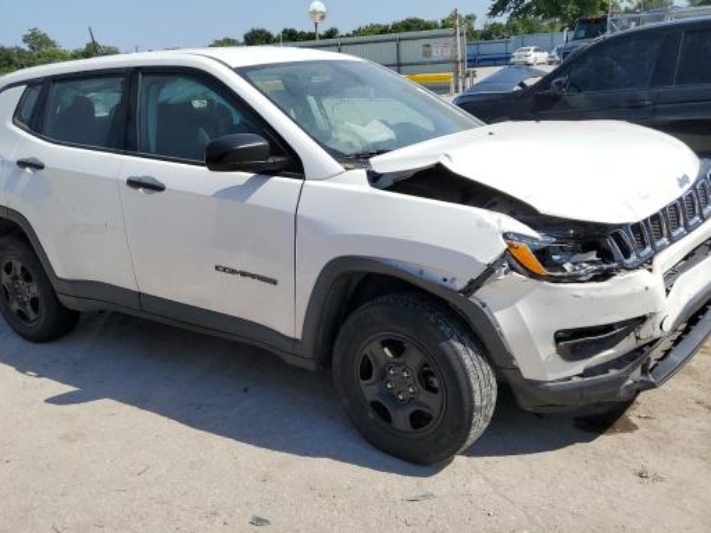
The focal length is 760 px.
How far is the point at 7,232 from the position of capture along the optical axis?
499cm

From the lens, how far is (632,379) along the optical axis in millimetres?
2982

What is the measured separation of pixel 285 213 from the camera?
133 inches

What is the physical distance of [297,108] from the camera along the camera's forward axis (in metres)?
3.66

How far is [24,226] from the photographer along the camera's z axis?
4.62m

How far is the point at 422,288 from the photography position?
3015 millimetres

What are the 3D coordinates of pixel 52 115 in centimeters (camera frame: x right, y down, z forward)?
(-185, -92, 459)

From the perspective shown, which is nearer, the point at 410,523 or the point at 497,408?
the point at 410,523

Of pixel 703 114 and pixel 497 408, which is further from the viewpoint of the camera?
pixel 703 114

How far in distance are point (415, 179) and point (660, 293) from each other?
41.7 inches

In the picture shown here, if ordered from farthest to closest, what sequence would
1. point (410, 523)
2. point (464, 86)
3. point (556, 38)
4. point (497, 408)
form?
point (556, 38) > point (464, 86) > point (497, 408) > point (410, 523)

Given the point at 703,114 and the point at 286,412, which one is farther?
the point at 703,114

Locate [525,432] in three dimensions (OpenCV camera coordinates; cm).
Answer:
(78, 76, 350)

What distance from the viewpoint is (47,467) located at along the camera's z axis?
3451 millimetres

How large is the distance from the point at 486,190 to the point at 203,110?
161cm

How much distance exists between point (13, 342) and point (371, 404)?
9.70 feet

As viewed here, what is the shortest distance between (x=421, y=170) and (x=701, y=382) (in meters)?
1.94

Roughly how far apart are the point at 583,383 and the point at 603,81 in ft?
16.5

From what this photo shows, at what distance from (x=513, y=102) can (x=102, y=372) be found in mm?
5185

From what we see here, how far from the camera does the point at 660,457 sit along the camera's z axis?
3240 millimetres

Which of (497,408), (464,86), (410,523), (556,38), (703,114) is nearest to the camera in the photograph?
(410,523)

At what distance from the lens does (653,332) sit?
2973 millimetres

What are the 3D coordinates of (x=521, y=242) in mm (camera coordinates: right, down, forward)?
(608, -89, 2817)
